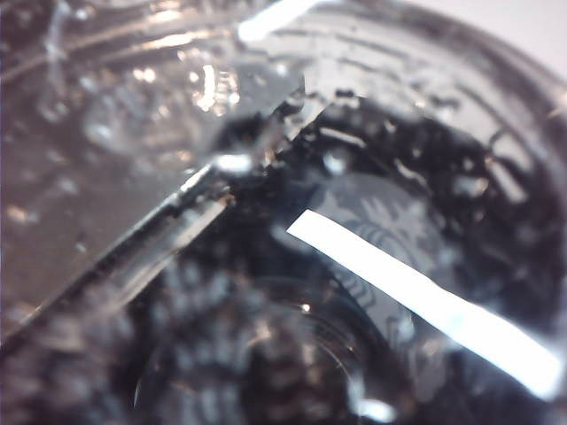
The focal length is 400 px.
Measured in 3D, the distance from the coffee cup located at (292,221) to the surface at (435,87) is 11.9 centimeters.
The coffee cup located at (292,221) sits 17.5 centimeters from the camera.
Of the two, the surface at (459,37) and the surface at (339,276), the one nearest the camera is the surface at (339,276).
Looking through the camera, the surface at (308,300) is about 15.0 centimeters away.
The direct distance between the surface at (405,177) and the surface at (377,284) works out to 5.9 centimeters.
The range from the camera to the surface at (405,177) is 18.6 centimeters.
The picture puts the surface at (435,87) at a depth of 22.4 centimeters.
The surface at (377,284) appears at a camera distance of 15.1 centimeters.
